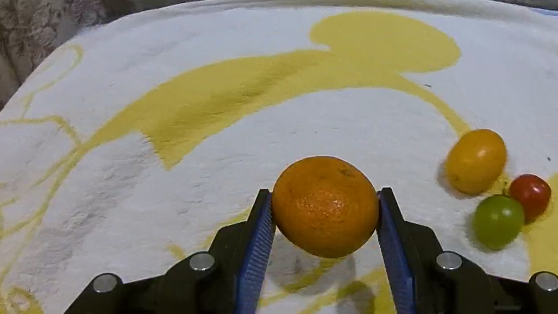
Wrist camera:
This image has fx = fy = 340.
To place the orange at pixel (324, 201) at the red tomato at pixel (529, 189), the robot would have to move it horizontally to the right in the image.
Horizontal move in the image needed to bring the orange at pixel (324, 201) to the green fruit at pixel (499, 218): right.
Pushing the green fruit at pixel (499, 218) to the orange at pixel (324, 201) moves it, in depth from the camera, closer
